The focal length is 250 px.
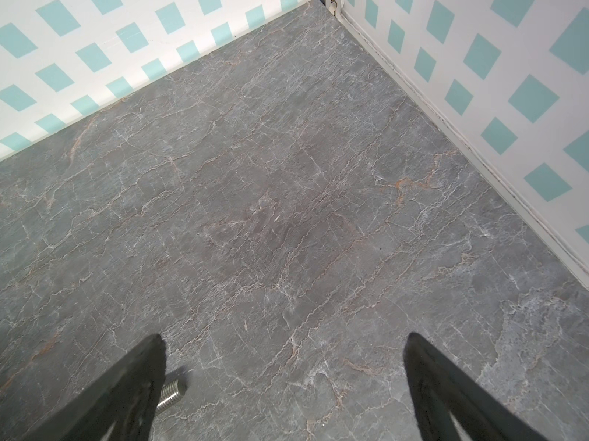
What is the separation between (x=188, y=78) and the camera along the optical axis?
1.126 feet

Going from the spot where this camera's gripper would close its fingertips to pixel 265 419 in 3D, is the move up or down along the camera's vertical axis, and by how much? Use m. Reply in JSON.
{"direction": "down", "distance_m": 0.103}

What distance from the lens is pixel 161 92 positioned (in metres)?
0.34

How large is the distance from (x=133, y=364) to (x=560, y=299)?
0.29m

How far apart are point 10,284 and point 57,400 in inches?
5.67

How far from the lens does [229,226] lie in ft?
0.86

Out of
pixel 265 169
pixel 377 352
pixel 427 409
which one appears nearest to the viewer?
pixel 427 409

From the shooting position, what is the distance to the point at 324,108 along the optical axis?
0.30 m

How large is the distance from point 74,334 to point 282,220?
0.773 feet

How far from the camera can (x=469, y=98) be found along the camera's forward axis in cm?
27.7

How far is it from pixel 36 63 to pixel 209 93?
0.755 feet

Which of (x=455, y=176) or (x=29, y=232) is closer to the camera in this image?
(x=455, y=176)

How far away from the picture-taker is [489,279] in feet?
0.71

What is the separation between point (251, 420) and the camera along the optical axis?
0.668 ft

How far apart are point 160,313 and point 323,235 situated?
175 millimetres

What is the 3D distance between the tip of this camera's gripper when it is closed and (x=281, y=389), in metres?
0.14

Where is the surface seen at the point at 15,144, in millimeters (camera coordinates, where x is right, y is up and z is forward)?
(-441, 112, 367)

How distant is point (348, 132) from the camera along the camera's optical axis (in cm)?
28.1

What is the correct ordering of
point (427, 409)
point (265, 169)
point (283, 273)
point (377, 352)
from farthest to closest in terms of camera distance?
point (265, 169) > point (283, 273) > point (377, 352) > point (427, 409)

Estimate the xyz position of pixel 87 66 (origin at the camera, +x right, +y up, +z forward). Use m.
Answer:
(-0.298, 0.207, 0.334)

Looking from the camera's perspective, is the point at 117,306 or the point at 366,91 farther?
the point at 366,91

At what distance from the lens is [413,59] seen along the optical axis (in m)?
0.32

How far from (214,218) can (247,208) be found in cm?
3.8

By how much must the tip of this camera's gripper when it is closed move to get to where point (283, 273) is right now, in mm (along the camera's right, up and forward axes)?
(-6, 0, 143)

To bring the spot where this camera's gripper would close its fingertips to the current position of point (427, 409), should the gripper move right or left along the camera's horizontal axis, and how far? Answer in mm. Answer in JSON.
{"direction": "right", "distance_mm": 49}

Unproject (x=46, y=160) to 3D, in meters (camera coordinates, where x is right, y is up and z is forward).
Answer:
(-0.347, 0.079, 0.326)

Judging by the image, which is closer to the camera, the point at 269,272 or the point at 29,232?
the point at 269,272
